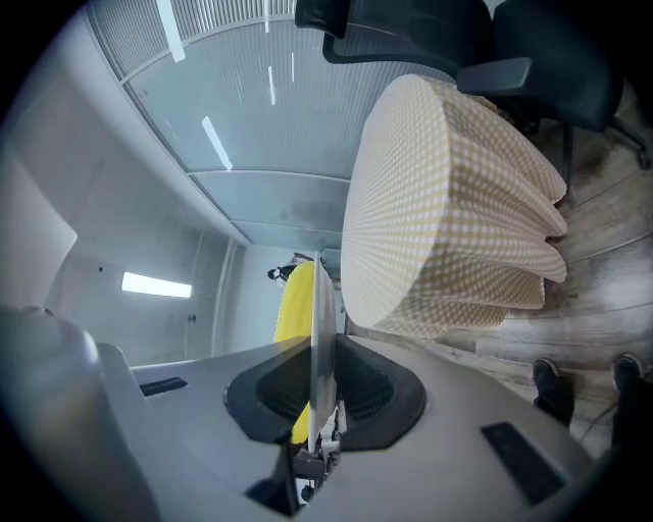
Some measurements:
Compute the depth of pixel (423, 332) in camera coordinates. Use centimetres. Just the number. 41.2
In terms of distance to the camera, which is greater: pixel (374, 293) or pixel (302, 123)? pixel (302, 123)
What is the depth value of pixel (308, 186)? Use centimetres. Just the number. 138.5
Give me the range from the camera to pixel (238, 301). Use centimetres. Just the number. 313.1
